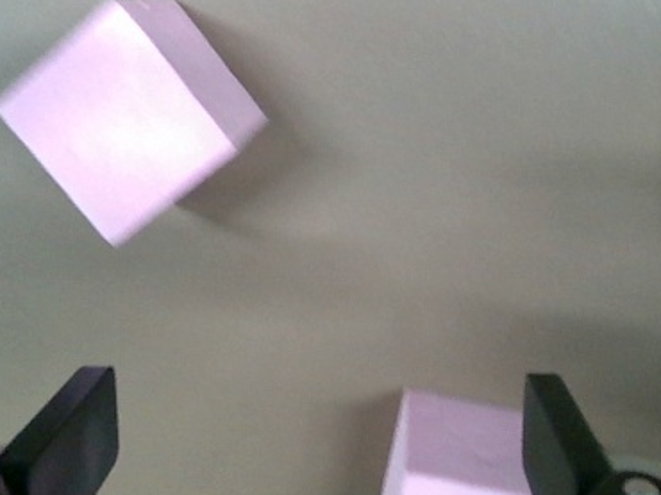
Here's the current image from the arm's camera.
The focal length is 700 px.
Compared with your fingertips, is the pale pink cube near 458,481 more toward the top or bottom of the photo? bottom
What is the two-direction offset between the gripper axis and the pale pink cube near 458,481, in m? 0.045 meters right, then 0.069 meters down
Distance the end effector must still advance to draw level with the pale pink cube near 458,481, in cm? 8.5 centimeters
